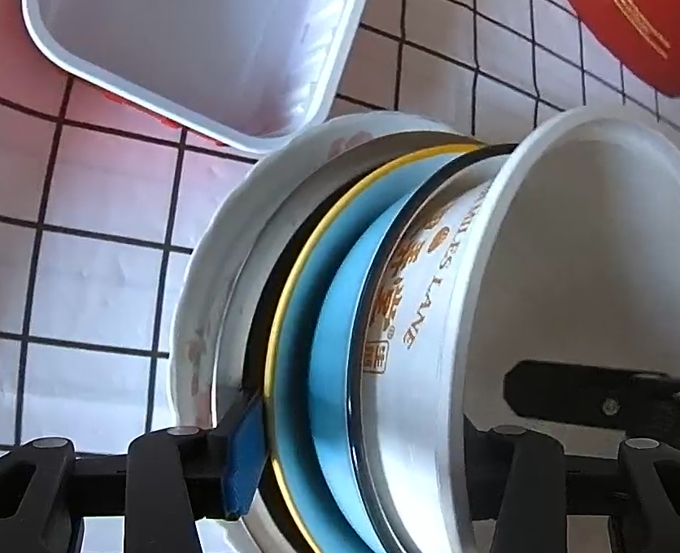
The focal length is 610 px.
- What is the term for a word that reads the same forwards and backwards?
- A palindrome
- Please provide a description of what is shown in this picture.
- A black gripper is positioned around a nested stack of bowls and plates on a white cloth with dark grid lines, with a white tray and part of a red object nearby.
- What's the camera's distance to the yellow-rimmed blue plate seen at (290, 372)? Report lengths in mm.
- 136 mm.
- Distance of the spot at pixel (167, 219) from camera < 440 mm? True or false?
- True.
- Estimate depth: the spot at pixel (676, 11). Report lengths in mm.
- 306 mm.
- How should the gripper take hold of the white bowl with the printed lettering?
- It should grip the bowl gently by its rim, so that the thin wall is not crushed.
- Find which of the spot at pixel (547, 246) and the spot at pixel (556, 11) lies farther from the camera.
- The spot at pixel (556, 11).
